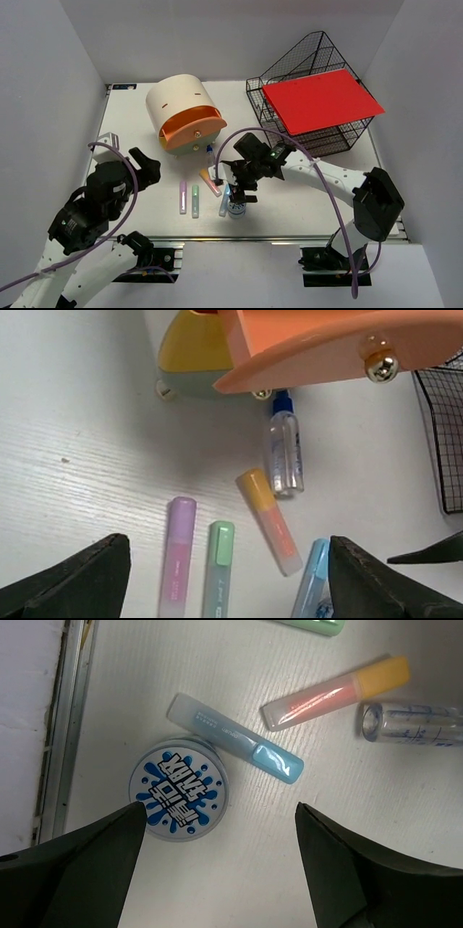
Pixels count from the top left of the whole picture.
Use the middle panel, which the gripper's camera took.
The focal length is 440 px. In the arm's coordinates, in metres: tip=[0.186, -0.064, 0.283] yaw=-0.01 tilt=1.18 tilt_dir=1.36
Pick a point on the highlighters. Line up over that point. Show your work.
Highlighters: pixel (217, 582)
Going straight down, the gripper lands at: (108, 583)
Offset right in the image ~ 0.101 m
Offset up in the image ~ 0.004 m
Image right, in the arm's axes = (cos(yaw), sin(yaw)) = (cos(-0.01), sin(-0.01)) = (1.000, -0.010)
Image up, in the arm's axes = (-sin(yaw), cos(yaw)) = (0.010, 1.000)
Move = offset right * image right + offset up * image up = 0.101 * (1.000, -0.010) + 0.004 * (0.010, 1.000) = (0.101, 0.003) m
Goal = tip + move = (0.186, -0.064) + (0.101, 0.003) = (0.287, -0.061) m
Distance to move = sqrt(0.101**2 + 0.003**2) = 0.101 m
Lined up already (within 0.02 m)? 0.101 >= 0.02, so no
